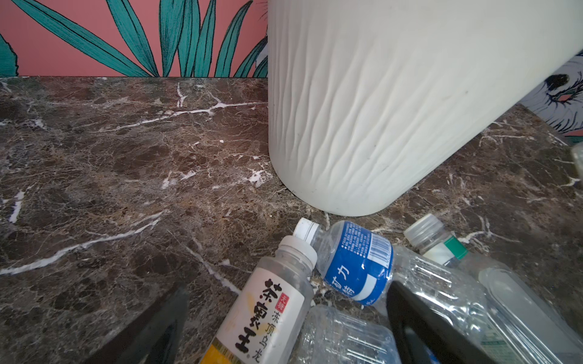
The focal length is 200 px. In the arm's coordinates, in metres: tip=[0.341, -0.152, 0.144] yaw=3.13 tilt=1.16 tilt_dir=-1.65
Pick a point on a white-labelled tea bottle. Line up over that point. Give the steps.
White-labelled tea bottle: pixel (265, 322)
Spot straight below the gripper: (270, 316)
Error right in the image ≈ -0.003 m
Error up in the image ≈ -0.003 m
Image right, in the arm's axes = (cos(yaw), sin(yaw)) = (cos(3.13), sin(3.13)) = (-1.000, 0.012)
Image up, in the arm's axes = (-sin(yaw), cos(yaw)) = (-0.012, -1.000)
Move = error right * image right + error up * image up = -0.003 * (-1.000, 0.012) + (-0.003) * (-0.012, -1.000) = (0.003, 0.003) m
Goal = tip + move = (0.341, -0.152) + (0.003, 0.003) = (0.344, -0.149) m
Length of the move = sqrt(0.003^2 + 0.003^2) = 0.004 m
Already lined up (within 0.02 m)? 0.004 < 0.02, so yes
